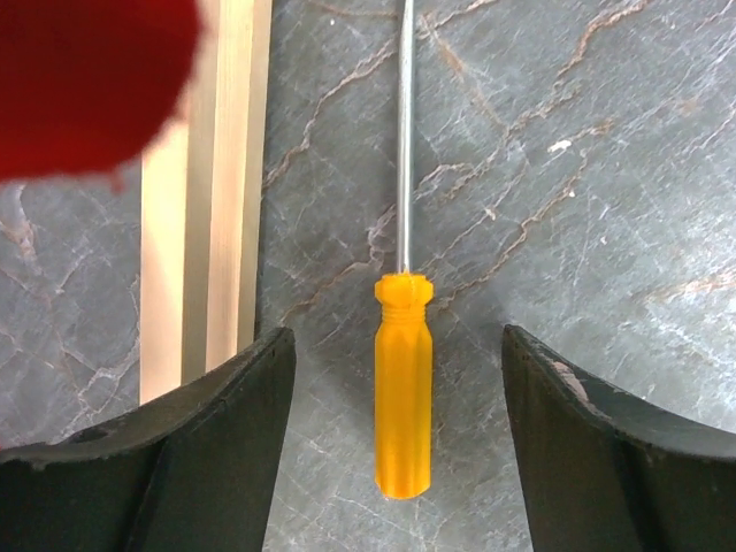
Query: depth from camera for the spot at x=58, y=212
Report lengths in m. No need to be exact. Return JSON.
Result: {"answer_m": 0.19}
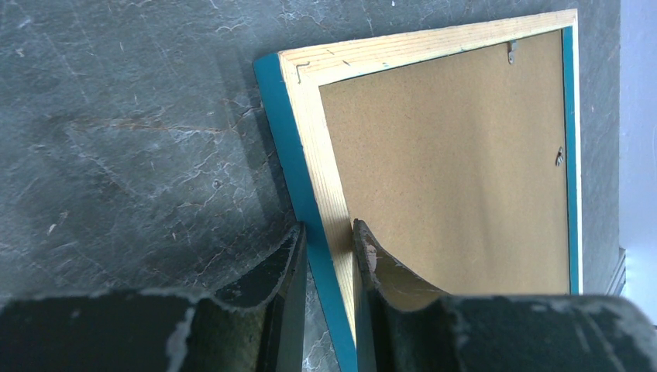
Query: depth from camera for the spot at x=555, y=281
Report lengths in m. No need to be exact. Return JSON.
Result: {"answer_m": 0.36}
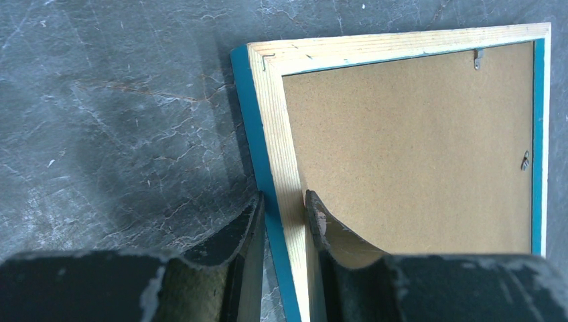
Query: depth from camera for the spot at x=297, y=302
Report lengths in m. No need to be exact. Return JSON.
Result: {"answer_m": 0.15}
